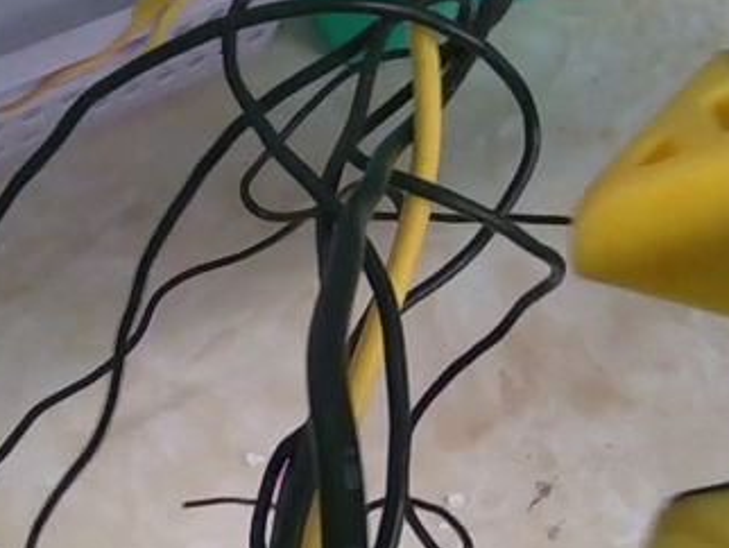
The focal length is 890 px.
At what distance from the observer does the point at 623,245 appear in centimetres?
13.8

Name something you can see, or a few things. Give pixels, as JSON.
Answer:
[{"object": "cables", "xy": [352, 370]}]

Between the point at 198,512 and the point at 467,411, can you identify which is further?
the point at 467,411

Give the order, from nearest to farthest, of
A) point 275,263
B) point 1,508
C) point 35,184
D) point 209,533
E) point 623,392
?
point 1,508, point 209,533, point 35,184, point 275,263, point 623,392

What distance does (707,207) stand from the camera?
0.13 meters

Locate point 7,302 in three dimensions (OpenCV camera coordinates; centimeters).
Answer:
(-13.0, 1.0, 31.4)

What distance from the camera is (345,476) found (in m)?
0.06

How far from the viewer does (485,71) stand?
0.44 metres

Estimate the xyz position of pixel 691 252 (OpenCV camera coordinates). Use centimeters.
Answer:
(4.9, -0.3, 13.9)

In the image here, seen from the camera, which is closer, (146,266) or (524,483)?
(146,266)

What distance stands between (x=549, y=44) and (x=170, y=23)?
23.6 cm

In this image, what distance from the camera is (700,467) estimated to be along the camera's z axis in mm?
396

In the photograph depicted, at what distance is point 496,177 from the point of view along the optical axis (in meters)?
0.42

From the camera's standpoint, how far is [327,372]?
6.9 cm

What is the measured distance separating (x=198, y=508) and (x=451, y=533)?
10.0cm

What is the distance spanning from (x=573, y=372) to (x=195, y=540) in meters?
0.18

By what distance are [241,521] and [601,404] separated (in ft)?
0.55

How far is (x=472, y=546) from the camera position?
0.34 meters
